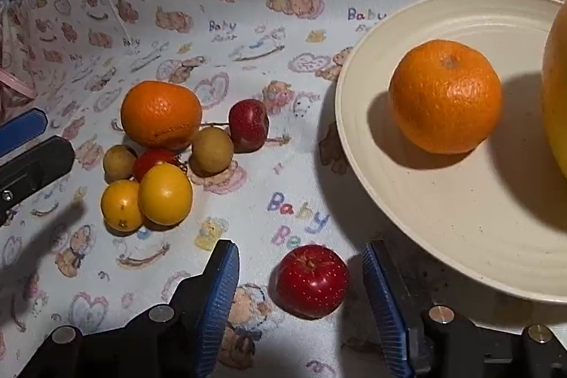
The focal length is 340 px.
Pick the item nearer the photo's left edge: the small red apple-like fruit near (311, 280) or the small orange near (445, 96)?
the small red apple-like fruit
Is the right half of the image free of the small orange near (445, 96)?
no
